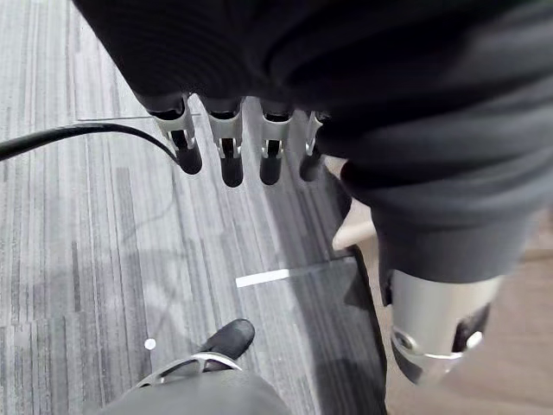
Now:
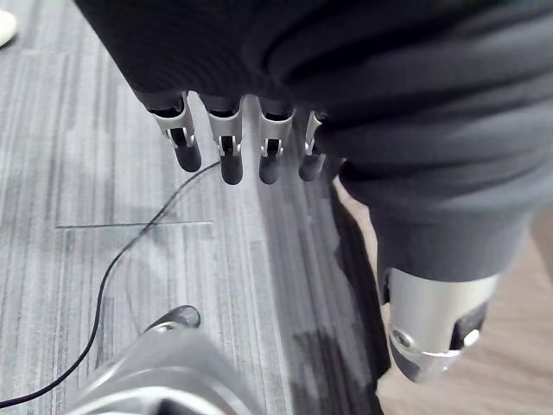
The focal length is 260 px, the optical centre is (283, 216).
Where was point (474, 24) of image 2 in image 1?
on the gripper
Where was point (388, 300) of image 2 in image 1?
on the gripper
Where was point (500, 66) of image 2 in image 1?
on the gripper
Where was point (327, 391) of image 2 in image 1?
[312, 248]
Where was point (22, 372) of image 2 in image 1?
[73, 248]
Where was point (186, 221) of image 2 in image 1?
hidden
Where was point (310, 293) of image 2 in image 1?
[290, 183]
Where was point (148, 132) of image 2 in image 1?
hidden
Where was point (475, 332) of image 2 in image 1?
on the gripper
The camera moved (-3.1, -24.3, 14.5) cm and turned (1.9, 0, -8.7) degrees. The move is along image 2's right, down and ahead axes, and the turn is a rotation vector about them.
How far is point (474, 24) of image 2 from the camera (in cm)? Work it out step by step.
Same point in image 1: it moves with the camera, so can't triangulate
Depth by eye: about 3.9 cm
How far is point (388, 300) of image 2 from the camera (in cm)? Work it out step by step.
Same point in image 1: it moves with the camera, so can't triangulate
Depth by eye: about 8.5 cm
